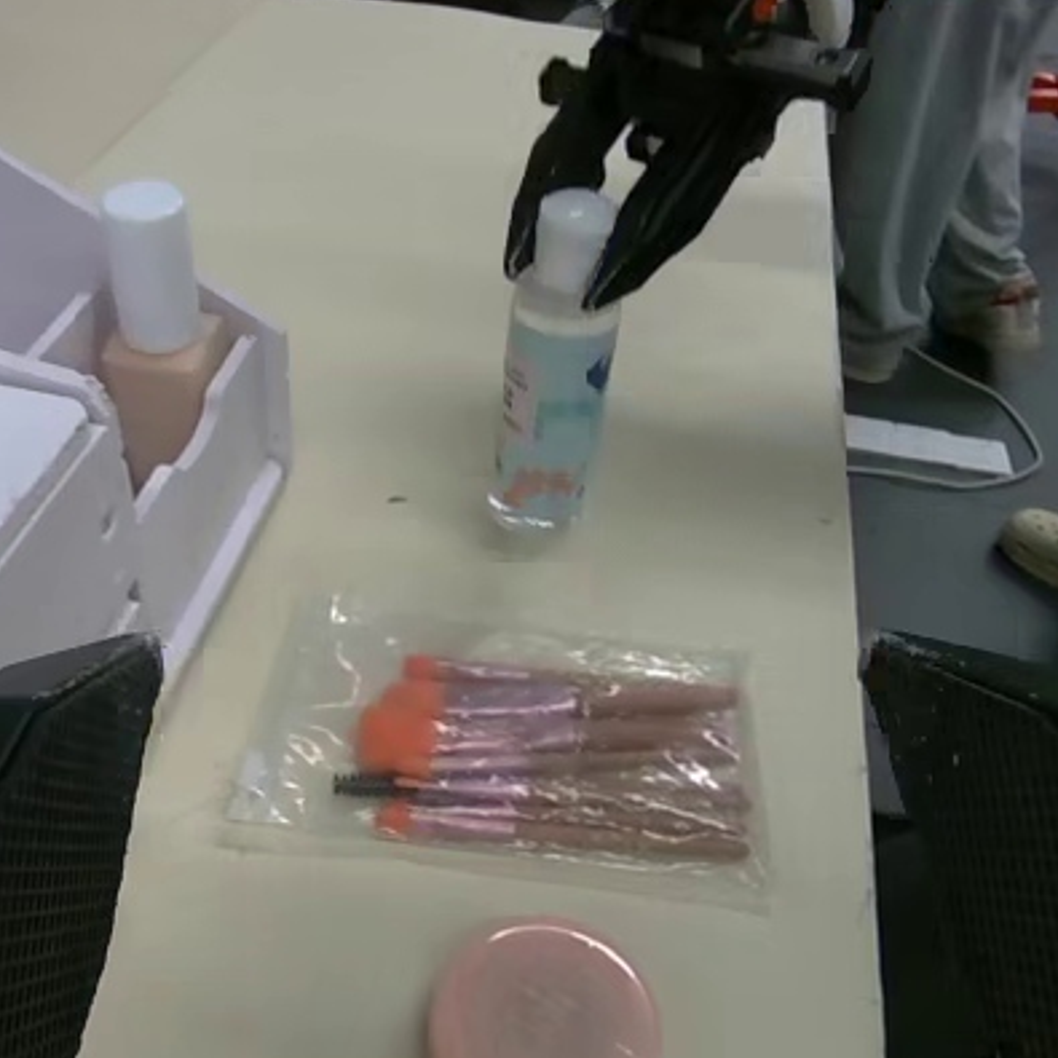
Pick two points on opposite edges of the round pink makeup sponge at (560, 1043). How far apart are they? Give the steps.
Physical span ≈ 5.3 cm
Edge pixels: (429, 1043), (657, 1043)
Span in the image = 657 - 429 = 228 px
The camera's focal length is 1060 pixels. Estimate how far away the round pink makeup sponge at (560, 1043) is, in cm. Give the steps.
Distance from the camera = focal length * physical span / span in the image = 1060 * 5.3 / 228 = 24.6 cm
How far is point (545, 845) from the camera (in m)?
0.286
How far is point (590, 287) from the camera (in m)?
0.304
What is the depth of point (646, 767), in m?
0.303
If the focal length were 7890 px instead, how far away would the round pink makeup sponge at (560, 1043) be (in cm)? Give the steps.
Distance from the camera = focal length * physical span / span in the image = 7890 * 5.3 / 228 = 183.4 cm
